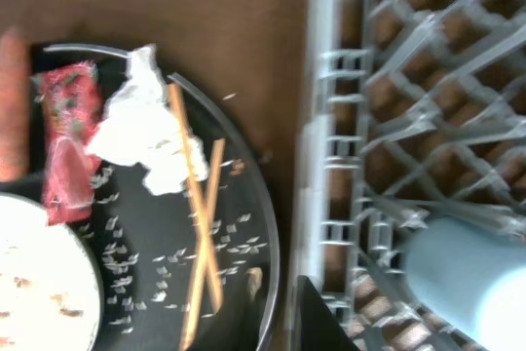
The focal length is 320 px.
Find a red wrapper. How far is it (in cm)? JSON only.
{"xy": [68, 84], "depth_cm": 27.8}
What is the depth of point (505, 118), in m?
0.25
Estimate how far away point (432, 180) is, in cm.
25.6
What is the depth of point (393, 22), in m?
0.26
